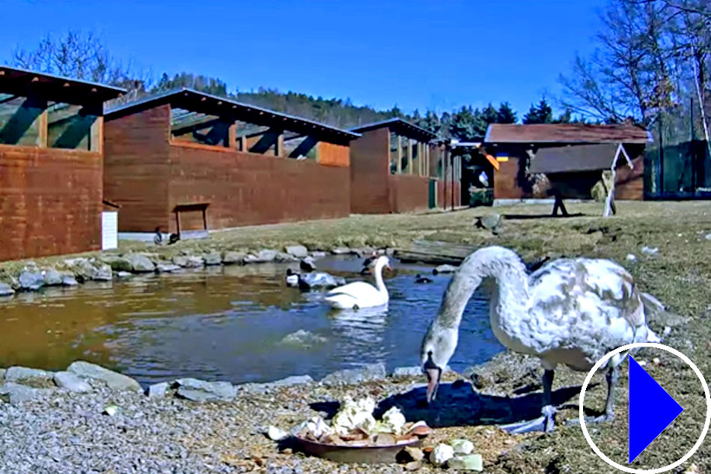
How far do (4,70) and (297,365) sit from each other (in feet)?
37.7

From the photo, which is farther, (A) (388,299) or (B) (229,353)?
(A) (388,299)

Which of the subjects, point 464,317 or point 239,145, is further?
point 239,145

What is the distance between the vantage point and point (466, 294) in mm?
4637

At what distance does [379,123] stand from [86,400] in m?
32.6

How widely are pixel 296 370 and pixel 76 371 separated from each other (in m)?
2.15

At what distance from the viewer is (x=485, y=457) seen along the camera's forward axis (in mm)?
4418

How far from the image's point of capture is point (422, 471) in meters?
4.23

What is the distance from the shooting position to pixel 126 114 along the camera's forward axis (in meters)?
23.1

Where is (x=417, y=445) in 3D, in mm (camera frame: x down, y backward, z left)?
(1180, -4523, -354)

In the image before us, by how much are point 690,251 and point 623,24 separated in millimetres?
33352

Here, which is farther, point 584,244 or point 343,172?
point 343,172

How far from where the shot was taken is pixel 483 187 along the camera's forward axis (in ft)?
174

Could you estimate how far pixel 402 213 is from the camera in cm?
3778

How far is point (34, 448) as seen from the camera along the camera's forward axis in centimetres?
462

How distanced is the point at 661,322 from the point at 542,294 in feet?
12.0

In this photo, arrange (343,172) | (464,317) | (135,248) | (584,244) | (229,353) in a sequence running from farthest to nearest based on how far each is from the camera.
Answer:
(343,172)
(135,248)
(584,244)
(464,317)
(229,353)

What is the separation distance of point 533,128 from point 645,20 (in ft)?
23.2

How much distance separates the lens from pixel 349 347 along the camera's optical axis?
30.7ft

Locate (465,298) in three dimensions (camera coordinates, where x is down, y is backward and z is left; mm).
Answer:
(357, -4637, -642)

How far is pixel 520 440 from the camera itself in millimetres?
4672

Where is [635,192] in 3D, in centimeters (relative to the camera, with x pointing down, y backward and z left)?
(-204, -3628, -1272)

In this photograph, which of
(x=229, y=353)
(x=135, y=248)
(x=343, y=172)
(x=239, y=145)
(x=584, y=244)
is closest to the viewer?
(x=229, y=353)
